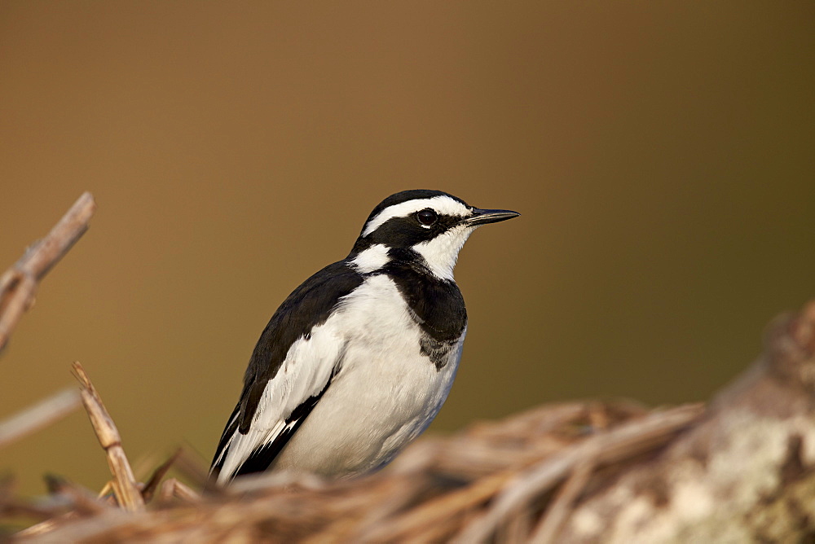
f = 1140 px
The camera sees the dry twig located at x=109, y=444 at a depth of 13.7 in.
The camera sees the spot at pixel x=297, y=357 at a depth of 18.6 in.
The camera sees the spot at pixel x=288, y=435 at a depth of 18.4 in.
The camera sees the spot at pixel x=244, y=461 at a depth of 18.5 in.
